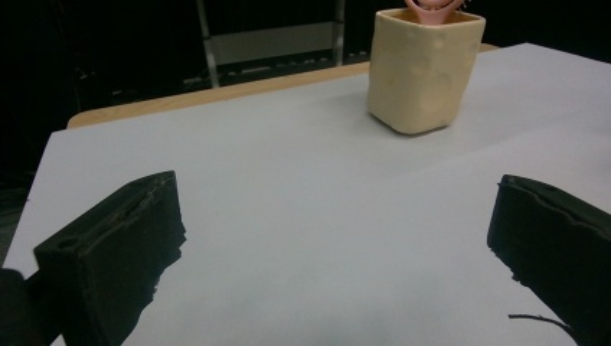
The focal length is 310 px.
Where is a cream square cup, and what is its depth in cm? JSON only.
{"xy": [422, 54], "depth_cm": 27.9}
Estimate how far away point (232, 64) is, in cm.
172.7
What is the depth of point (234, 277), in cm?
20.2
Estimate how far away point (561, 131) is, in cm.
34.3
